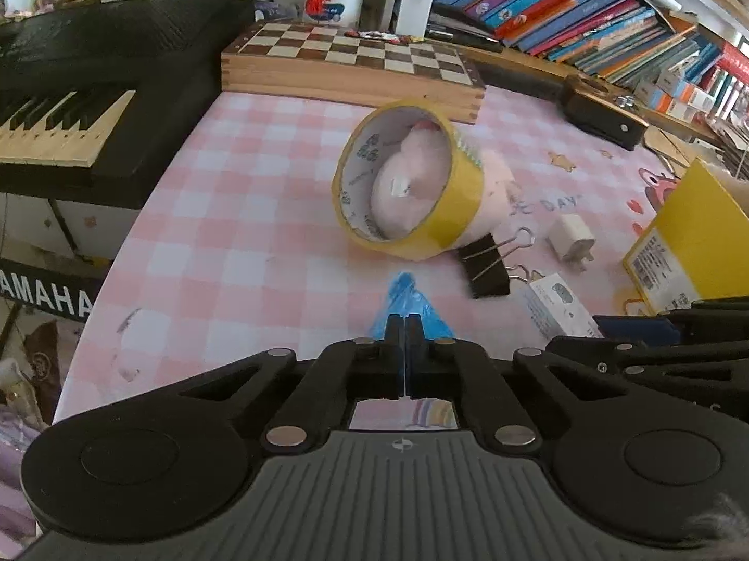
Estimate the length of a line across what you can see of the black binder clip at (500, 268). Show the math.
Physical size ≈ 3.6 cm
Endpoints: (495, 243), (506, 295)
Size in pixels = √((506 - 495)² + (295 - 243)²) = 53 px
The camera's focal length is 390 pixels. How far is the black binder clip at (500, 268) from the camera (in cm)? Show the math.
Distance = focal length · physical size / size in pixels = 390 · 3.6 / 53 = 26.5 cm
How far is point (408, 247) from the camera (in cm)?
20.7
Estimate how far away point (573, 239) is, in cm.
26.9
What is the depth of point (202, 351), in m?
0.178
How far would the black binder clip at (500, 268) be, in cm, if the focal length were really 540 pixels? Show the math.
Distance = focal length · physical size / size in pixels = 540 · 3.6 / 53 = 36.7 cm
